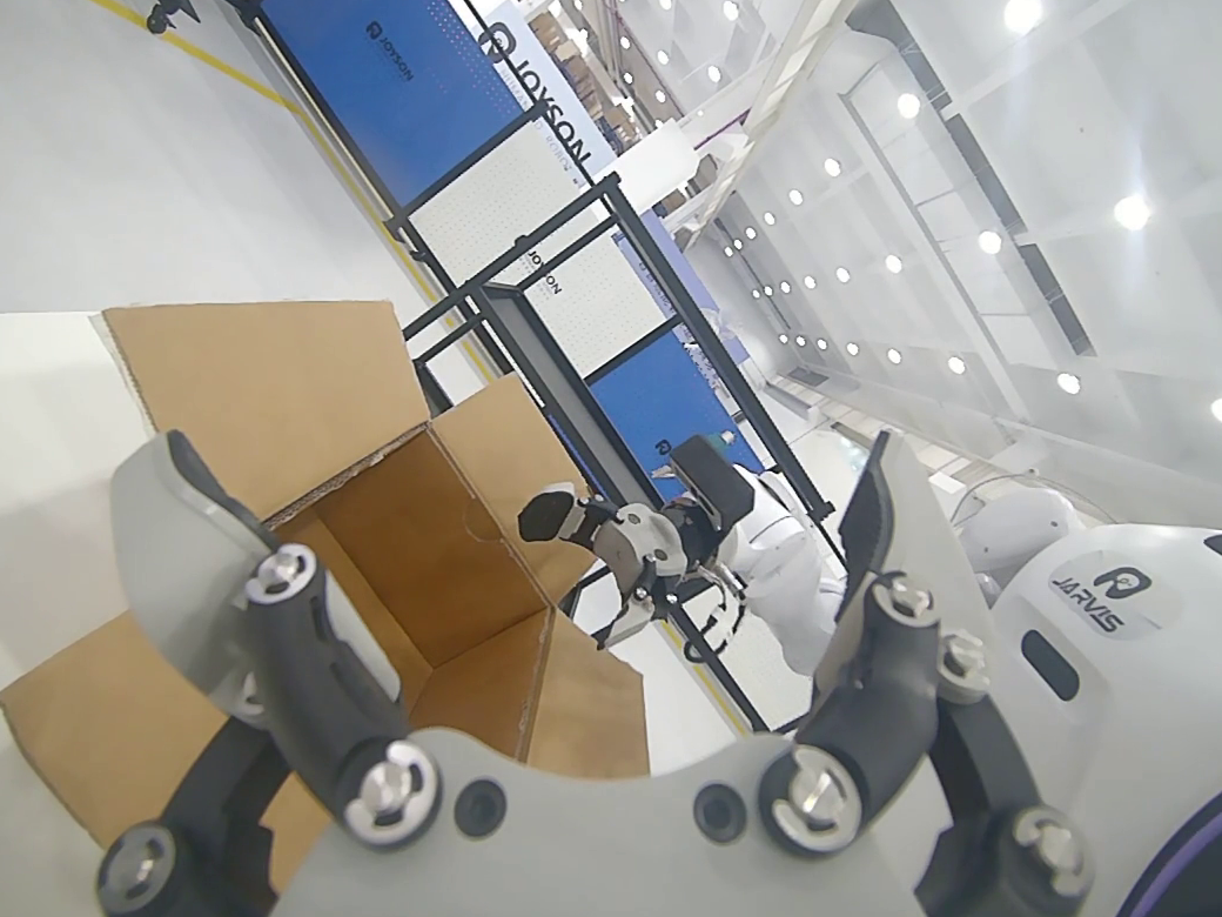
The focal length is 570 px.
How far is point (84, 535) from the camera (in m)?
0.36
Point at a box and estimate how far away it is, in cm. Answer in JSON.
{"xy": [302, 405], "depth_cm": 34.6}
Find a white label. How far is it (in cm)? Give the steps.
Position in the image: (1107, 590)
Endpoints: (1069, 561), (1158, 631)
Apparent size = sqrt((1158 - 1069)^2 + (631 - 561)^2) = 113 px
Actual size ≈ 8.1 cm
Distance = focal length * actual size / apparent size = 570 * 8.1 / 113 = 40.9 cm
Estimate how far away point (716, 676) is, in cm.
330.6
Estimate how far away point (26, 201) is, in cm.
117.5
